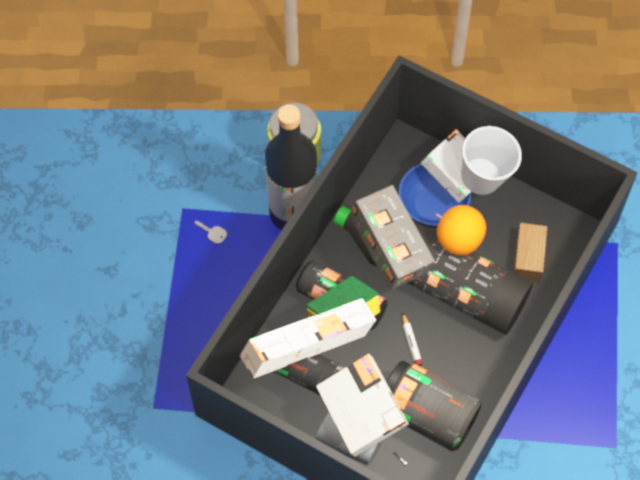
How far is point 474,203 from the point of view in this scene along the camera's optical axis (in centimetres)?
238.9

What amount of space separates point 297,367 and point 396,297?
0.22 meters

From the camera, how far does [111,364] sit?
227.8 cm

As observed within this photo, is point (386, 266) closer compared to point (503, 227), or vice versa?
point (386, 266)

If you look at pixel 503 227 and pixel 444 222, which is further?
pixel 503 227

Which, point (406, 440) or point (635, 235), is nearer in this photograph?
point (406, 440)

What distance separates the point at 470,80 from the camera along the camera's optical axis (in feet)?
11.46

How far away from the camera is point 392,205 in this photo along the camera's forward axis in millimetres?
2218

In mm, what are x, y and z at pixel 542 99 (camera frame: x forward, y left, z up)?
(3470, -508, 320)

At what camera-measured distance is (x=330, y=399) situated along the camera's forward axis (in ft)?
7.05

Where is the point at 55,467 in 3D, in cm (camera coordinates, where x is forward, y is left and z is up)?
(220.9, 38.4, -33.0)

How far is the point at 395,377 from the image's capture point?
2177 mm

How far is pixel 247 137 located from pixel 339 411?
20.84 inches

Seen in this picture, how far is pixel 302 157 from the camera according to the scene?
2.19 m

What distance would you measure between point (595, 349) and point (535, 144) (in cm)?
32.1

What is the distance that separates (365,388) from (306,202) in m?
0.28

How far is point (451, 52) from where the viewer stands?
3.53 m
